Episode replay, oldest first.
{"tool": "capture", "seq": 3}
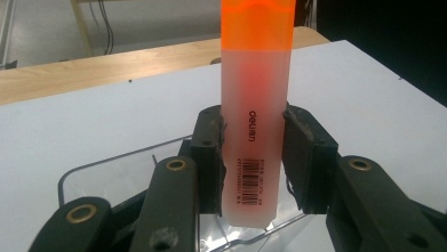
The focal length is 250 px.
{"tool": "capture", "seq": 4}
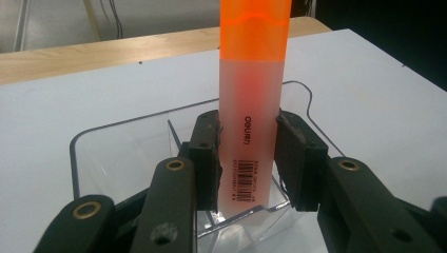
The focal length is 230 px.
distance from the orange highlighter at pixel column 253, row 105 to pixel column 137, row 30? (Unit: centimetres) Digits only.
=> 180.1
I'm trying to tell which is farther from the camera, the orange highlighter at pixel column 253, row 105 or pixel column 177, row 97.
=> pixel column 177, row 97
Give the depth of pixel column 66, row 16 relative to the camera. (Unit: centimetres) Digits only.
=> 169.3
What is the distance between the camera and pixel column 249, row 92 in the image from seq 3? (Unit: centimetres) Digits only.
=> 8.9
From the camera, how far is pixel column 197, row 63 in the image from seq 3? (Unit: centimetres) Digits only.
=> 40.0
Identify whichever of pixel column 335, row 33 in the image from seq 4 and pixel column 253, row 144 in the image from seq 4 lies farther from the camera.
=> pixel column 335, row 33 in the image from seq 4
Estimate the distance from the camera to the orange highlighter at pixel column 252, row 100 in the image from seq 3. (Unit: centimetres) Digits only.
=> 9.0
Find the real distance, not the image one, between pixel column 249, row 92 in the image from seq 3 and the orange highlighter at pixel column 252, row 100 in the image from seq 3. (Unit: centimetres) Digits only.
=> 0.3
